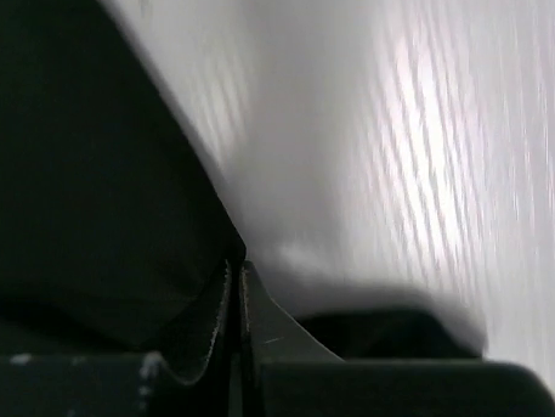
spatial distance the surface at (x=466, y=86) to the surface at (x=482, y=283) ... 62 mm
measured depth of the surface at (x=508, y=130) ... 131 mm
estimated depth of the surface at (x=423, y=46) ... 124 mm
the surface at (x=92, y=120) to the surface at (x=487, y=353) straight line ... 149 mm
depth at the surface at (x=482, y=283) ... 152 mm
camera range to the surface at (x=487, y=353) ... 164 mm
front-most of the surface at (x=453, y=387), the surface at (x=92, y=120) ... the surface at (x=453, y=387)
